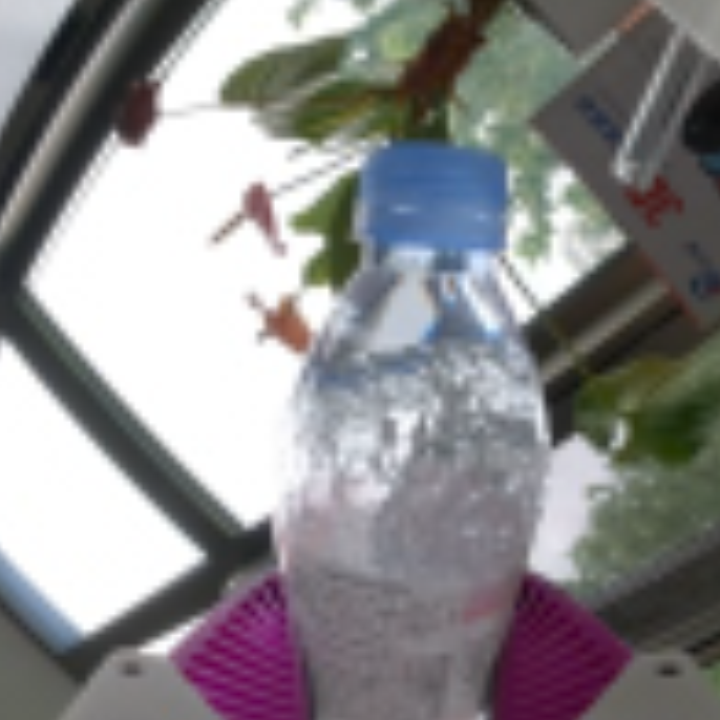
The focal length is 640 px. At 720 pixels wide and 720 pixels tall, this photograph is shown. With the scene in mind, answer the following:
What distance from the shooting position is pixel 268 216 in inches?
18.56

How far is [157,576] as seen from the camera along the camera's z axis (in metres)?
1.39

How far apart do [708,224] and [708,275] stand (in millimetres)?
40

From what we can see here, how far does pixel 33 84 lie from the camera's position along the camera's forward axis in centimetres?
78.9

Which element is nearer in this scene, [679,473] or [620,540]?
[679,473]

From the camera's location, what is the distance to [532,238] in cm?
78.1

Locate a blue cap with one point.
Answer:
(437, 202)

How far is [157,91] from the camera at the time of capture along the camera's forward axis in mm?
480

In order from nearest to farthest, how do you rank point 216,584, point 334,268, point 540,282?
point 334,268, point 540,282, point 216,584

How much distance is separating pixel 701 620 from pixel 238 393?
849 millimetres

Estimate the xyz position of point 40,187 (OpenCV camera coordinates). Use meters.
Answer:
(-0.535, -0.276, 0.946)

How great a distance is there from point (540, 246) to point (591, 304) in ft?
0.33

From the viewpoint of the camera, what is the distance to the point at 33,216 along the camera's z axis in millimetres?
1004

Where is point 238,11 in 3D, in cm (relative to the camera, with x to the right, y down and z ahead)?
(-17.3, -47.3, 77.7)

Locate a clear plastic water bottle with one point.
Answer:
(407,525)

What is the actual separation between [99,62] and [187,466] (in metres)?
0.72

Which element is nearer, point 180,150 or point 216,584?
point 180,150

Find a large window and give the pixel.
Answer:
(18, 157)

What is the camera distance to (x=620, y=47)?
1.210ft

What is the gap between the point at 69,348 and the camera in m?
1.15
